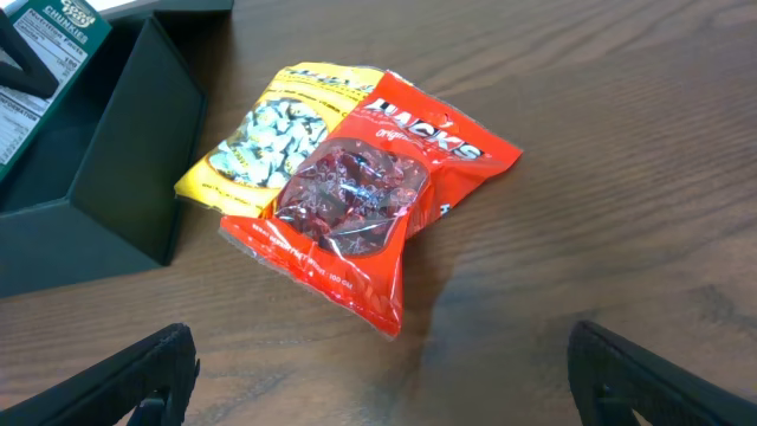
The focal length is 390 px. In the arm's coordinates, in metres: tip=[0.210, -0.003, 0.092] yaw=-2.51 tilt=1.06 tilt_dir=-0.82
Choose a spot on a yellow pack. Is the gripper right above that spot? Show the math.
Yellow pack: at (238, 178)
Spot straight below the gripper: (419, 413)
Offset right in the picture: about -0.110 m
Offset up in the picture: about 0.139 m
Picture right, in the arm's axes = (cos(yaw), sin(yaw)) = (cos(-2.51), sin(-2.51)) = (-0.807, -0.590)
Picture up, in the arm's axes = (-sin(yaw), cos(yaw)) = (0.590, -0.807)
Move = offset right * picture right + offset up * picture up = -0.110 * (-0.807, -0.590) + 0.139 * (0.590, -0.807) = (0.171, -0.047) m
New position = tip + move = (0.210, -0.003) + (0.171, -0.047) = (0.381, -0.050) m
Length of the move = sqrt(0.171^2 + (-0.047)^2) = 0.177 m
Lined up (within 0.02 m)? 0.177 >= 0.02, so no
